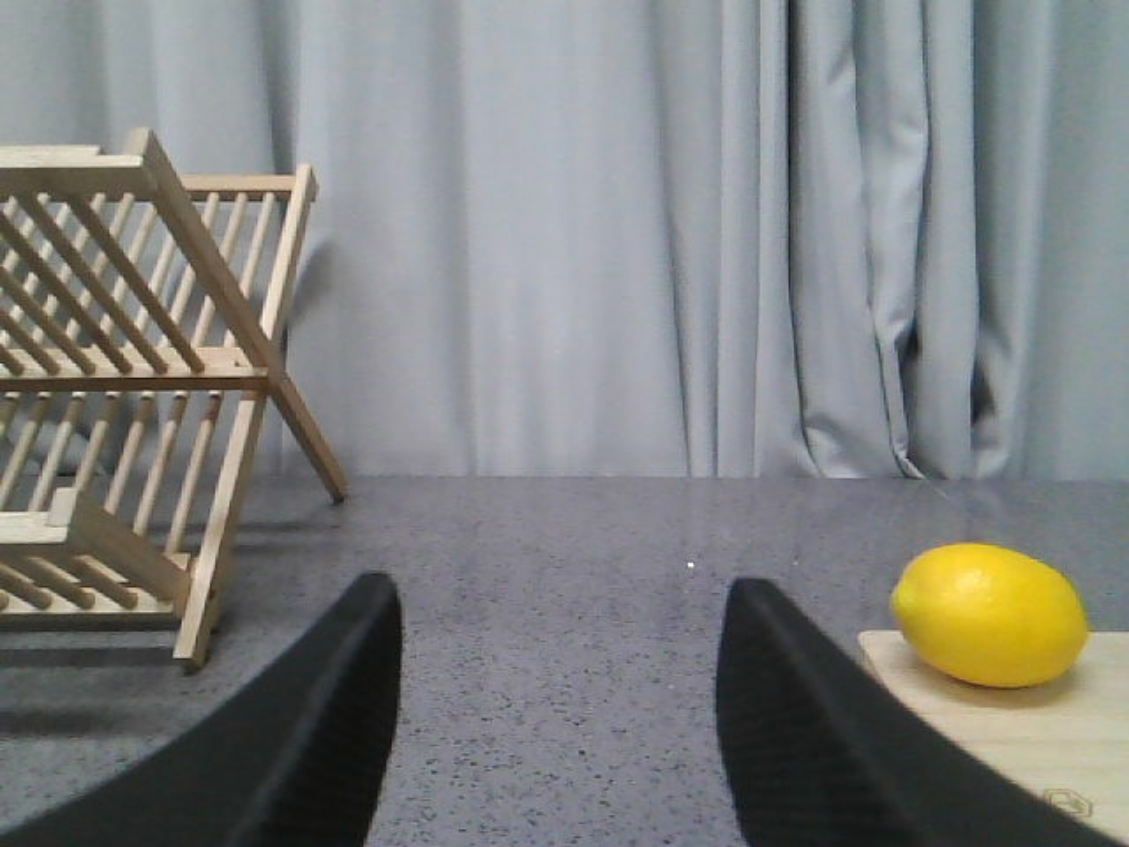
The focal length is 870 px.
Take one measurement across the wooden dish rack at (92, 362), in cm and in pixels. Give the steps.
Real size ≈ 23.9 cm
Edges: (172, 168), (172, 625)
Size in the image = 625 - 168 = 457 px
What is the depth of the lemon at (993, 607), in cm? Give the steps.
Real size ≈ 6.3 cm
Edges: (958, 679), (1020, 554)
Size in the image = sqrt((1020 - 958)^2 + (679 - 554)^2) = 140 px
Depth = focal length * real size / size in the image = 870 * 6.3 / 140 = 39.1 cm
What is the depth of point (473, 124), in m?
0.78
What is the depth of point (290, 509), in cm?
71.6
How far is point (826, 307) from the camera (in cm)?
75.0
